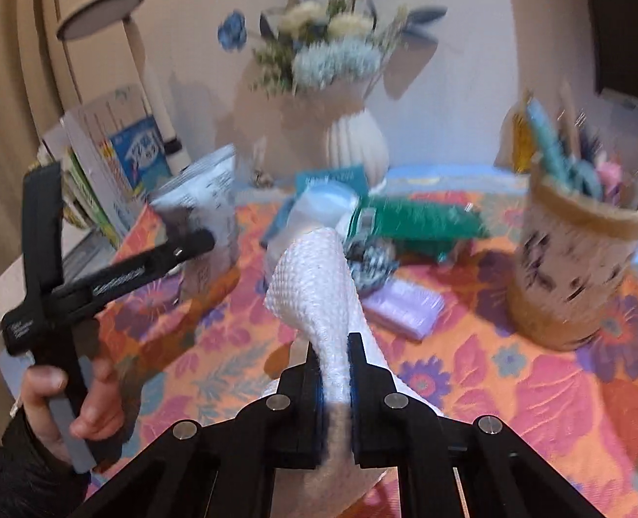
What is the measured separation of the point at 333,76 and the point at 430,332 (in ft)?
0.952

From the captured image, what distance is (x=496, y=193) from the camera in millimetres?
342

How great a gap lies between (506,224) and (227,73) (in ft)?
1.656

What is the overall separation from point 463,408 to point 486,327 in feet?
0.235

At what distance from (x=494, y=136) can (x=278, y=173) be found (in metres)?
0.398

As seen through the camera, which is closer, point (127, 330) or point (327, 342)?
point (327, 342)

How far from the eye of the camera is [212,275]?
26.0cm

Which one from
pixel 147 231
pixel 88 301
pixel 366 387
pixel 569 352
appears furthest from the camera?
pixel 147 231

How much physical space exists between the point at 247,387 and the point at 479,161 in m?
0.470

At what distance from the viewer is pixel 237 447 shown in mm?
59

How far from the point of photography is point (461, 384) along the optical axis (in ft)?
0.588

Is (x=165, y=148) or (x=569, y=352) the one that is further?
(x=165, y=148)

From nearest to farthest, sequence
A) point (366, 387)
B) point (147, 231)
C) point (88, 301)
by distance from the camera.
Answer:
point (366, 387), point (88, 301), point (147, 231)

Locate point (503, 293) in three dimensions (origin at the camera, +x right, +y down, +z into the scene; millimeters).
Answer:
(160, 29, 228)

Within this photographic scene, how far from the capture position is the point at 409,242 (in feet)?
0.935

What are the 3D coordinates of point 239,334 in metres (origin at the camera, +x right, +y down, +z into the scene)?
(-0.074, 0.069, 0.266)

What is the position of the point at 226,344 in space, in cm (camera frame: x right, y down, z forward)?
(-8.5, 7.8, 26.0)

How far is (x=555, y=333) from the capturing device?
0.162 meters

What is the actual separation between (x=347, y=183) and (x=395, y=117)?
164 millimetres

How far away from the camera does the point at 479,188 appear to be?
1.187 feet

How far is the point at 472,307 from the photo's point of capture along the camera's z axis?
0.742ft

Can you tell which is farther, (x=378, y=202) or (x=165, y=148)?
(x=165, y=148)

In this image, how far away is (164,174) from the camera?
57.3 cm
